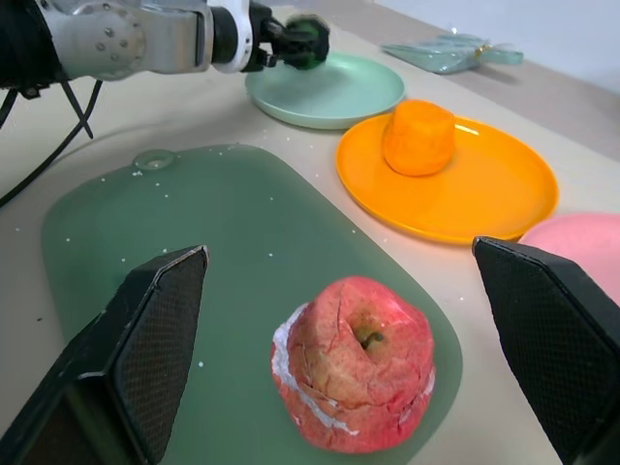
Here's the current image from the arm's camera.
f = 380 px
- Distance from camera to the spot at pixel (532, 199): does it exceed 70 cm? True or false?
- false
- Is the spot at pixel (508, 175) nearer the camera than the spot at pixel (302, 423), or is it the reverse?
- The spot at pixel (302, 423) sits closer.
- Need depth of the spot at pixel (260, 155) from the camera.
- The spot at pixel (260, 155) sits about 38 cm away.
